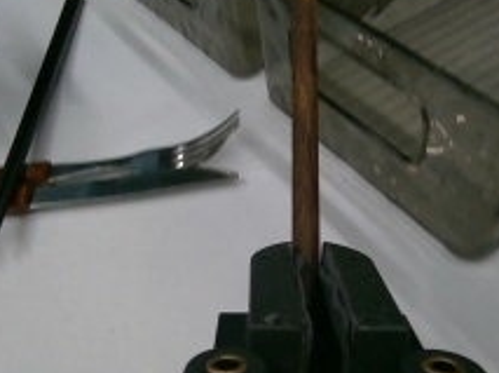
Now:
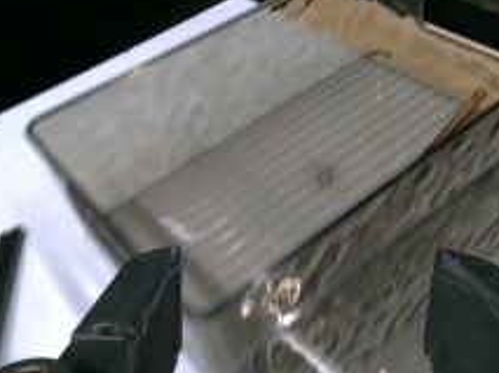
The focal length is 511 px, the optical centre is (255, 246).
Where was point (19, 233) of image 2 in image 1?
[80, 0]
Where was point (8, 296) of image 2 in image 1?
[71, 35]
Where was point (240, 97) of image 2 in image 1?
out of view
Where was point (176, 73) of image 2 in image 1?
out of view
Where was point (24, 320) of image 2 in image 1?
[84, 47]
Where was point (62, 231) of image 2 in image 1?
out of view
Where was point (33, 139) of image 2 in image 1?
out of view
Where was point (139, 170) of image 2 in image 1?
out of view
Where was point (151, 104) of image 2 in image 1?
out of view
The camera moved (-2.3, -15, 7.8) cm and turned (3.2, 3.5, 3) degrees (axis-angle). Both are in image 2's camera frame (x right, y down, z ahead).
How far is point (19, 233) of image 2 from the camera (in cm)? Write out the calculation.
In image 1: (80, 0)
Lens distortion: small
Corrected for the turn = (80, 0) rotated by (-3.2, -3.5, -3) degrees = (37, 39)
Parallax in y = 39 − 233 = -194 px
Pixels from centre = 39 − 246 = -207 px
Depth = (focal length × move down − pixels from centre × move ahead) / parallax = (511 × (-15) − (-207) × 7.8) / (-194) = (-7665 − (-1614.6)) / (-194) = -6050.4 / (-194) = 31.2 cm
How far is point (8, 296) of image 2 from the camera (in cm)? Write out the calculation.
In image 1: (71, 35)
Lens distortion: small
Corrected for the turn = (71, 35) rotated by (-3.2, -3.5, -3) degrees = (29, 74)
Parallax in y = 74 − 296 = -222 px
Pixels from centre = 74 − 246 = -172 px
Depth = (focal length × move down − pixels from centre × move ahead) / parallax = (511 × (-15) − (-172) × 7.8) / (-222) = (-7665 − (-1341.6)) / (-222) = -6323.4 / (-222) = 28.5 cm
